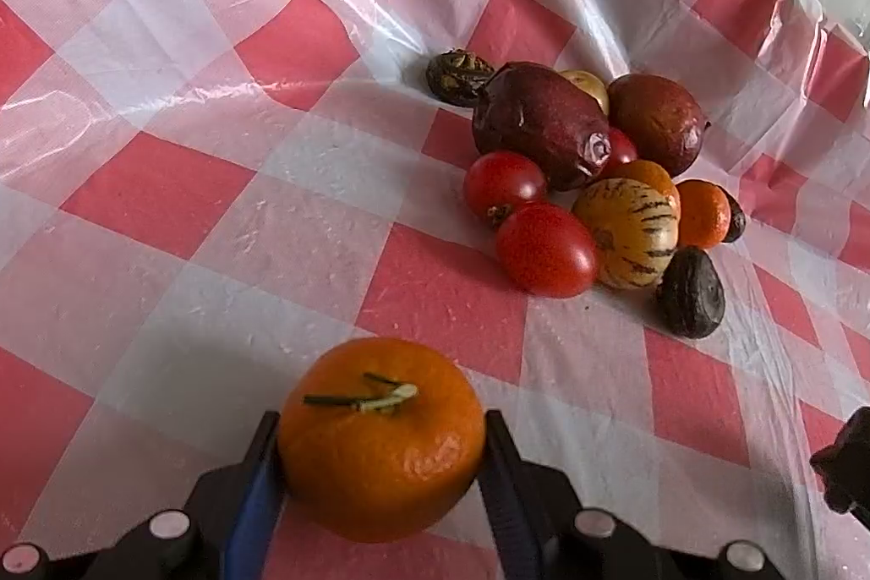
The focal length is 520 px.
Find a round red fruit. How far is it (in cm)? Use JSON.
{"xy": [544, 247], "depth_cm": 17.6}
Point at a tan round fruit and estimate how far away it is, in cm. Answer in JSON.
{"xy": [633, 224], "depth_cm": 18.3}
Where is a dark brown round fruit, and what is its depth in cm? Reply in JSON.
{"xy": [455, 74], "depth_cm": 26.9}
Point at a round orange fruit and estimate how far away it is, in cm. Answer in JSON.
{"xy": [380, 426], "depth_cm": 9.2}
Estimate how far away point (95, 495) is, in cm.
10.4
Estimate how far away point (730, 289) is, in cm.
24.8
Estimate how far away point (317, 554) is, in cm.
11.2
